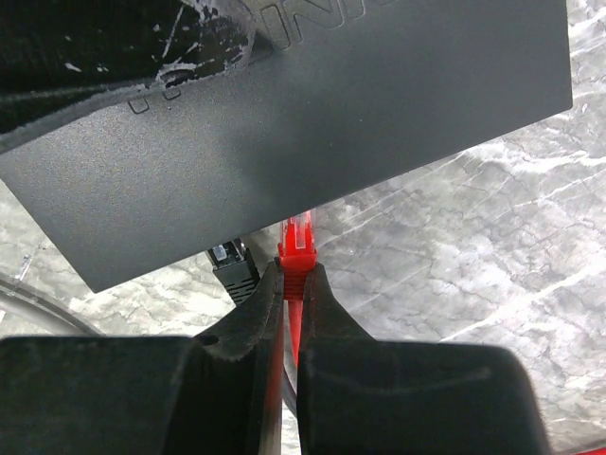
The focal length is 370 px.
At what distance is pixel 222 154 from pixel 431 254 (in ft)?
0.313

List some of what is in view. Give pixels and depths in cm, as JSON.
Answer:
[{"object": "red plug", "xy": [297, 242], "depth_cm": 13.6}, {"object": "switch", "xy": [284, 114], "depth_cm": 9.9}]

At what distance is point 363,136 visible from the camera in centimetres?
10.4

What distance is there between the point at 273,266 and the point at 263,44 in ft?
0.244

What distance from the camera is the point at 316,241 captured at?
0.484 feet

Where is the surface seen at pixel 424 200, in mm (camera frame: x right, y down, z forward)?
(44, -10, 143)

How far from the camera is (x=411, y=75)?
9.6 cm

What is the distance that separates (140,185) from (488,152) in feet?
0.388

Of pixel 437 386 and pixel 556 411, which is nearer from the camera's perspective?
pixel 437 386

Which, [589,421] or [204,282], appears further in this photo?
[589,421]

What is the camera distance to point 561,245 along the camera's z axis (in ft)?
0.511

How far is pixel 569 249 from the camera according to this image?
15.7cm

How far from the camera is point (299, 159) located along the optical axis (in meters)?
0.106

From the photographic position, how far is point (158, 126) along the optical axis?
0.097m

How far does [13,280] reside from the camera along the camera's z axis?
0.147m

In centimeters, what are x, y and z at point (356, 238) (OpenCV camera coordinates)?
(1.8, 0.5, 14.8)

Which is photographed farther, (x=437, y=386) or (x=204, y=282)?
(x=204, y=282)

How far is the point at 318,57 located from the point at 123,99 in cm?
4.9
